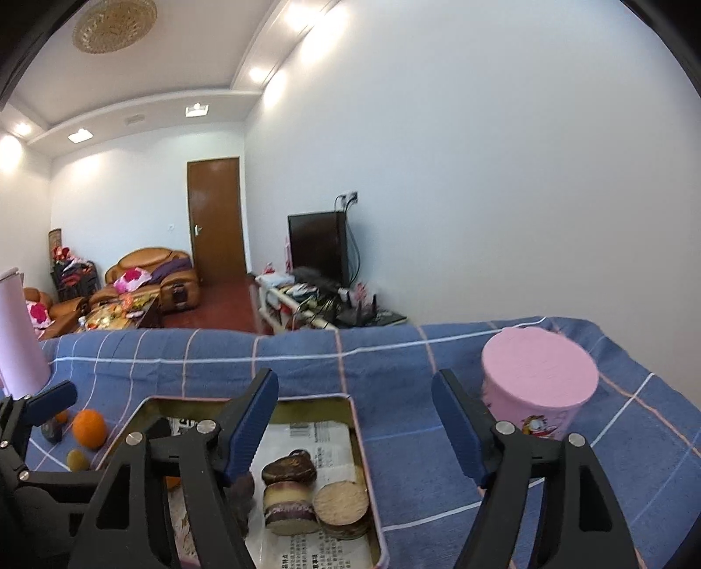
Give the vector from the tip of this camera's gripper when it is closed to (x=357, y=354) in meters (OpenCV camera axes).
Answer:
(0.003, 0.017, 0.137)

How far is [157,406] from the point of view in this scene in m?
0.197

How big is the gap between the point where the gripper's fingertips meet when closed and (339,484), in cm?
8.0

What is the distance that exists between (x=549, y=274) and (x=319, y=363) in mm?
835

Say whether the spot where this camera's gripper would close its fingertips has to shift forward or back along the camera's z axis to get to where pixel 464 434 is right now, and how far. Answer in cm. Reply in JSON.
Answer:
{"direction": "back", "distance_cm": 5.2}

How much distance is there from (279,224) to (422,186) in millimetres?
1940

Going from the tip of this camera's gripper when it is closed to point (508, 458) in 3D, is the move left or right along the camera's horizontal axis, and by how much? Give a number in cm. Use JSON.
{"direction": "right", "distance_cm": 4.4}

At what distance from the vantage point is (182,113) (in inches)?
103.27

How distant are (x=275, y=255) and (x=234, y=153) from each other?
7.522ft

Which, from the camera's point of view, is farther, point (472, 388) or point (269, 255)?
point (269, 255)

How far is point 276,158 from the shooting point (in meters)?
2.518

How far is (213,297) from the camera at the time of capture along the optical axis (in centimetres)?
336.6

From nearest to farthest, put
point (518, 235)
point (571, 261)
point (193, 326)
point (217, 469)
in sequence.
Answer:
point (217, 469) < point (571, 261) < point (518, 235) < point (193, 326)

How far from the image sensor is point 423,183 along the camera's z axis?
1099 mm

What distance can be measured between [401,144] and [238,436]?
53.91 inches

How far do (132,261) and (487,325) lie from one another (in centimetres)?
418.2

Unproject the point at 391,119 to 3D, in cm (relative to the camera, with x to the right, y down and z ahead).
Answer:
(19.5, -93.8, 114.7)

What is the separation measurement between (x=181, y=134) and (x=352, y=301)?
13.675 ft

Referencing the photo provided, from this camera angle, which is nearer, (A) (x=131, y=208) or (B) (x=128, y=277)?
(B) (x=128, y=277)

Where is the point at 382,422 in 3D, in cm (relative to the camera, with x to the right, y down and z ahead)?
(2.7, 11.4, 23.4)

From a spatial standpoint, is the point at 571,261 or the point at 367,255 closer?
the point at 571,261

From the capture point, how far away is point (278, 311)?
2070 millimetres

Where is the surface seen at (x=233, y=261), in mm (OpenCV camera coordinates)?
(-1959, -646, 4071)

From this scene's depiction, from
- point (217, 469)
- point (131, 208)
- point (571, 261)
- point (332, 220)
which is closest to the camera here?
point (217, 469)

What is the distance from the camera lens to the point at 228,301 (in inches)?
126.90

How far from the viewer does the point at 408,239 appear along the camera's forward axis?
4.119 ft

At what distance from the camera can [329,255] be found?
1.621m
